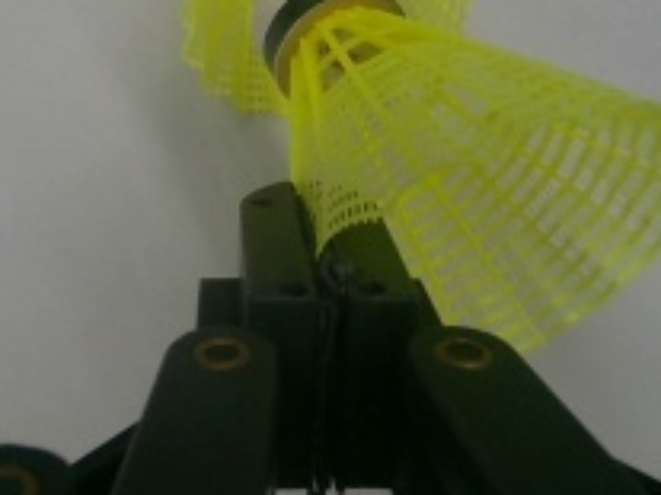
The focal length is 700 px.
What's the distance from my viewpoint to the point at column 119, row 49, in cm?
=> 17 centimeters.
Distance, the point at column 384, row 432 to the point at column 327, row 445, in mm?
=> 7 millimeters.
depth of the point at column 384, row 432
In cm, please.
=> 8 centimeters.
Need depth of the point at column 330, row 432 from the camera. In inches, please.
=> 3 inches.
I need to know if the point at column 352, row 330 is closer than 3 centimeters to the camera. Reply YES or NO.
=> NO.
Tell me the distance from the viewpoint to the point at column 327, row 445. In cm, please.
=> 8 centimeters.
